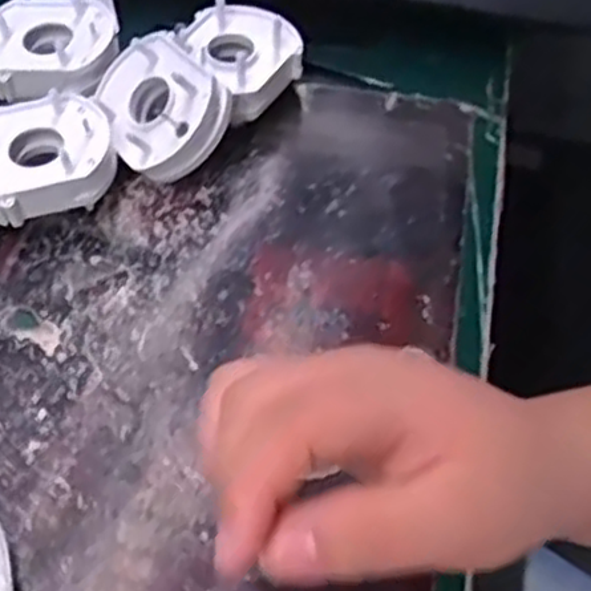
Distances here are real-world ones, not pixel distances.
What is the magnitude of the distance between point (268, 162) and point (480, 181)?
0.104 m

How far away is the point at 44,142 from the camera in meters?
0.407

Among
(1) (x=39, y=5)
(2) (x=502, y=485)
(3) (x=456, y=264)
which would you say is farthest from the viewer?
(1) (x=39, y=5)

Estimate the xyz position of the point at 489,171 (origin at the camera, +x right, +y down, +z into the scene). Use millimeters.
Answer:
(95, -61, 442)

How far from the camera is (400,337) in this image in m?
0.382

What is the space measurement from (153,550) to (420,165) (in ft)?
0.759

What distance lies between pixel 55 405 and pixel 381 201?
182 mm

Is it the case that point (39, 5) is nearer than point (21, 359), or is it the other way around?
point (21, 359)

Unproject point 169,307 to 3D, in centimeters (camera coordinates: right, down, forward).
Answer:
(-5.6, 0.5, 38.2)

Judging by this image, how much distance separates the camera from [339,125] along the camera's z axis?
452 mm

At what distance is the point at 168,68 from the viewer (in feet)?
1.375

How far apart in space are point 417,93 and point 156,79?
0.465 feet

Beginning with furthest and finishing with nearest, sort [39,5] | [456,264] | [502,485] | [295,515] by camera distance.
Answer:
[39,5] > [456,264] > [502,485] > [295,515]

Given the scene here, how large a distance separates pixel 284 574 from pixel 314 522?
0.014m

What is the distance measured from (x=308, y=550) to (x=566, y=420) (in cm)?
12.3

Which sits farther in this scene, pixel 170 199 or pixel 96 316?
pixel 170 199

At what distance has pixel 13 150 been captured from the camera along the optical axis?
400 millimetres

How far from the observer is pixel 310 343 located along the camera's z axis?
0.381 m

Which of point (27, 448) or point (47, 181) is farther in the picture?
point (47, 181)

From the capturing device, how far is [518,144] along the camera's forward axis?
1.133m

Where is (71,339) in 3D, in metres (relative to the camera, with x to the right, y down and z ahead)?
(-0.097, 0.019, 0.369)

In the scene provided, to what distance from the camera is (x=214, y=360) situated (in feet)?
1.225

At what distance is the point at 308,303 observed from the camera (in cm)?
39.2
